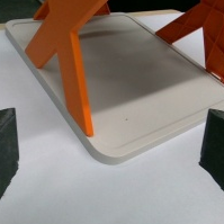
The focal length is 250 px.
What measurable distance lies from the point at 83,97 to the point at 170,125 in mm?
106

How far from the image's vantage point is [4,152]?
8.0cm

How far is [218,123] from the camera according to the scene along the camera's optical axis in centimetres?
9.2

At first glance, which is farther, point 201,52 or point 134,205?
point 201,52

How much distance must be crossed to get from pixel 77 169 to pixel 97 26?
26.7 centimetres

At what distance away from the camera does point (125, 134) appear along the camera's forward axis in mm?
242

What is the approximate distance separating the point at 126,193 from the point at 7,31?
0.26 metres

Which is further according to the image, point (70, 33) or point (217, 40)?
point (217, 40)

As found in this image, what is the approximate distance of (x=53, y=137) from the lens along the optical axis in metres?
0.23

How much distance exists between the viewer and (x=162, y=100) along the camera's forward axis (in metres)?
0.30

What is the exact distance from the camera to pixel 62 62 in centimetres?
21.9

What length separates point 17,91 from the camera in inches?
10.03

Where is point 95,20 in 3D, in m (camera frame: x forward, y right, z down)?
(0.409, -0.029, -0.154)

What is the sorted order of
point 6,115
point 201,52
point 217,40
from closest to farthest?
point 6,115 < point 217,40 < point 201,52

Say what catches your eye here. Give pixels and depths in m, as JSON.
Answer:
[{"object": "pale grey base plate", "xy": [154, 83], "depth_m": 0.318}]

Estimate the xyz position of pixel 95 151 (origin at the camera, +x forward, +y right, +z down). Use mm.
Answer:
(217, -15, 35)

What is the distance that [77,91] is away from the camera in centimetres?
21.3

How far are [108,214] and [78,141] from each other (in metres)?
0.07
